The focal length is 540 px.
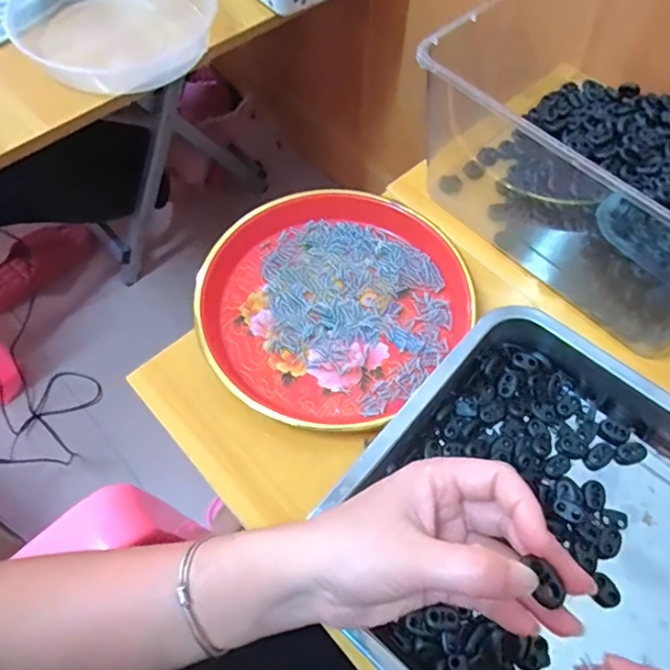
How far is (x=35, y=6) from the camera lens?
698 mm

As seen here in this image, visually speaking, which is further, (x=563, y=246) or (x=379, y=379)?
(x=563, y=246)

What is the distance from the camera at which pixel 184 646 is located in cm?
26.0

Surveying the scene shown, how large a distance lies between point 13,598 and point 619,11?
783 mm

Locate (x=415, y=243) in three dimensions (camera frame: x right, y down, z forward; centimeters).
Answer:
(7.4, -8.4, 49.2)

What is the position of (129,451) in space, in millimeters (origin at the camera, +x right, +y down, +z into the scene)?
(-346, 196, 905)

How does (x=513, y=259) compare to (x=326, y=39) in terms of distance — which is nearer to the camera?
(x=513, y=259)

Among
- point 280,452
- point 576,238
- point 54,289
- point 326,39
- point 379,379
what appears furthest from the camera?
point 54,289

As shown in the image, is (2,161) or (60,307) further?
(60,307)

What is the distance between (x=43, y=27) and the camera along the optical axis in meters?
0.698

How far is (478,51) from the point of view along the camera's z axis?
81.1 centimetres

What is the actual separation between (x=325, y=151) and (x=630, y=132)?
0.791 m

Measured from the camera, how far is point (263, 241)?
1.611 feet

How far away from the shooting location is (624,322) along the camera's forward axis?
459 mm

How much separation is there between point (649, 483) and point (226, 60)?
1.125 meters

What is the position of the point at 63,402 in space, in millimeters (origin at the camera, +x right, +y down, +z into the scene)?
(-490, 122, 968)

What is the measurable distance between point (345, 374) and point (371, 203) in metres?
0.168

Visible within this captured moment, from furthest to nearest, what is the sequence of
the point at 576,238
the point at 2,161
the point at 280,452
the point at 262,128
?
the point at 262,128 → the point at 2,161 → the point at 576,238 → the point at 280,452

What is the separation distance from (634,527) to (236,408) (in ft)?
0.969

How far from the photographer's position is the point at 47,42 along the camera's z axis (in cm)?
69.3

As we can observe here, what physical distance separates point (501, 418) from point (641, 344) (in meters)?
0.146

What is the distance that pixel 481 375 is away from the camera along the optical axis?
1.379 ft

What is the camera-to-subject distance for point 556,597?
0.739ft
